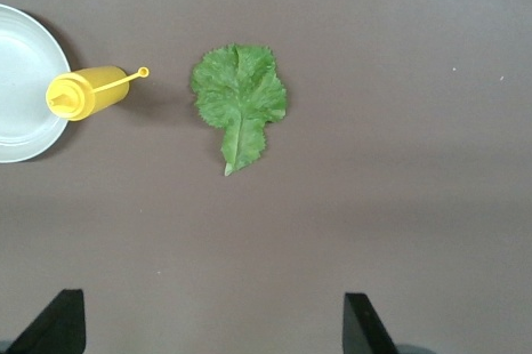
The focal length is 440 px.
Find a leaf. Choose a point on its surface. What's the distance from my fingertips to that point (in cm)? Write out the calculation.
Where the fingertips would meet: pixel (218, 303), depth ≈ 16.4 cm
Leaf: pixel (238, 88), depth ≈ 55.4 cm
Ahead = object depth - fingertip depth = 55.4 - 16.4 = 39.0 cm
Right of the fingertips ≈ -0.1 cm
Down from the fingertips ≈ -12.7 cm
Total distance = √(ahead² + right² + down²) = √(39.0² + (-0.1)² + (-12.7)²) = 41.0 cm
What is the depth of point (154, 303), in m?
0.64
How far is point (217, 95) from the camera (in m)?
0.56
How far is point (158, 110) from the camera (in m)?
0.58
